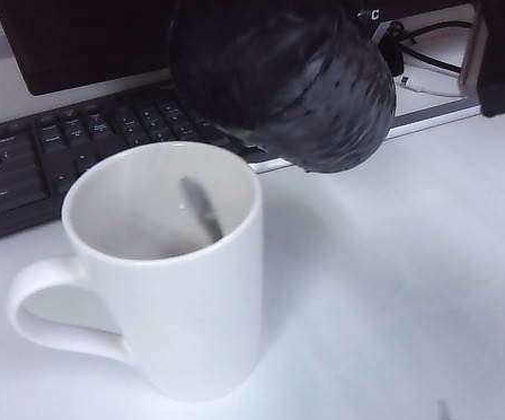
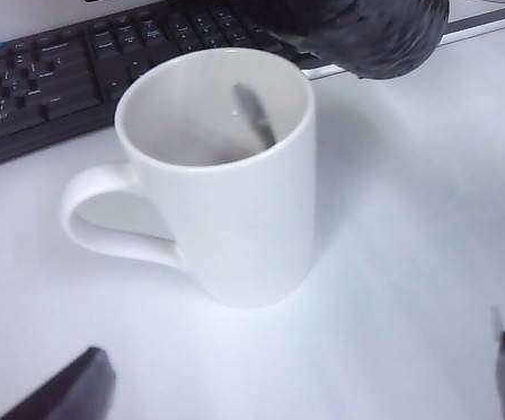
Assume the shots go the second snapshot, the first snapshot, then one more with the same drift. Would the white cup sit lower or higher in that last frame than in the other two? lower
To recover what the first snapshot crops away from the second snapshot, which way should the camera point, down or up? down
